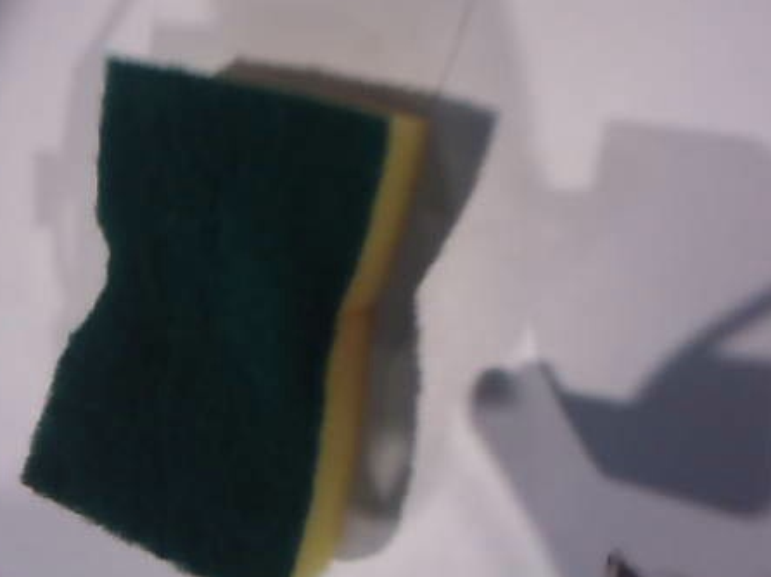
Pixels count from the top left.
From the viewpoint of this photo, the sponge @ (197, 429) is 17 centimeters away.
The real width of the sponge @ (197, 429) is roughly 6 centimeters.
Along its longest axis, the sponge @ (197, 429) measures 10 centimeters.
